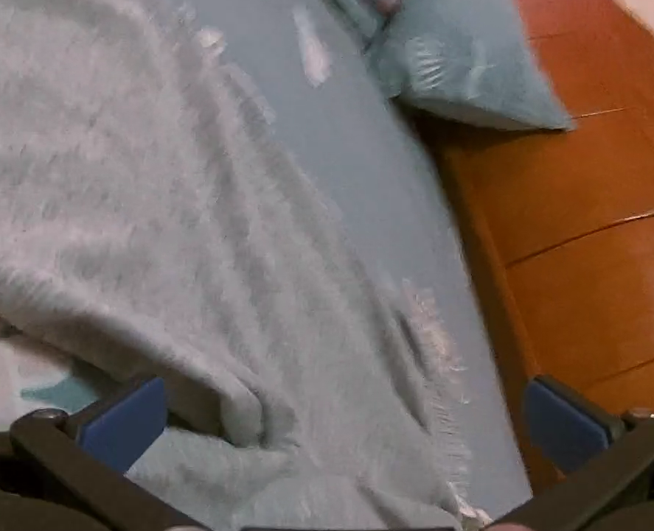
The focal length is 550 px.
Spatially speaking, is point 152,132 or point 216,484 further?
point 152,132

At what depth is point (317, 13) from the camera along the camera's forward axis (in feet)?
2.393

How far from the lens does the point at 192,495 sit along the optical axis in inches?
6.72

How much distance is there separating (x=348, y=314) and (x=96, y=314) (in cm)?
22.2

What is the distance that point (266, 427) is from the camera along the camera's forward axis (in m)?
0.204

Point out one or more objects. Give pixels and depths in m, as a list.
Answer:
- blue pillow (450, 48): 0.902 m
- wooden headboard (632, 225): 0.882 m

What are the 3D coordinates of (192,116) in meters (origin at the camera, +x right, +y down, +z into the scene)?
(-0.072, -0.079, 0.280)

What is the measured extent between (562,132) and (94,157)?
1.008 meters

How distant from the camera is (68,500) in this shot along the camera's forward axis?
0.072 metres

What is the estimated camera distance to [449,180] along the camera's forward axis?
1.045 meters

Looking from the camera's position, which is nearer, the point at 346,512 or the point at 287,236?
the point at 346,512

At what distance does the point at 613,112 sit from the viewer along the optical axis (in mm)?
996

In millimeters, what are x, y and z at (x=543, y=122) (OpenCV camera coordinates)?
(422, -279, 991)

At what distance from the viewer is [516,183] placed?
3.235ft

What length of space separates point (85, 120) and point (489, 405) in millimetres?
672

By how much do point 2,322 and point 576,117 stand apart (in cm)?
110.8

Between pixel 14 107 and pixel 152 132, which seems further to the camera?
pixel 152 132

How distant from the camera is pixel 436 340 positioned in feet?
1.951
